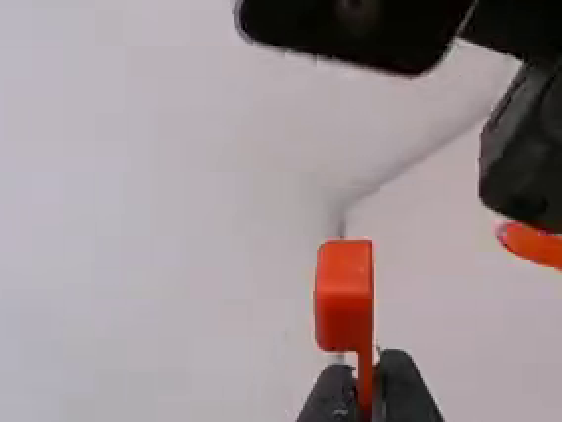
Prompt: distance from camera to the surface at [202, 387] (centimeters)? Return JSON.
Response: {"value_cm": 64.7}

Prompt: Find the distance between the surface at [363, 90] and the camera. Report lengths in centimeters. Return JSON.
Response: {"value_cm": 94.5}

Prompt: What is the true 3D distance from the surface at [376, 147] to the surface at [416, 84] (centimeters)? Return JSON.
Response: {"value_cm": 10.3}

Prompt: Relative to the camera, is the surface at [177, 183] farther off than the surface at [416, 84]? Return JSON.
Response: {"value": false}

Prompt: Can you measure the surface at [363, 90] to the surface at [32, 169] (centimeters)? Return JSON.
Response: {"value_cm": 44.8}

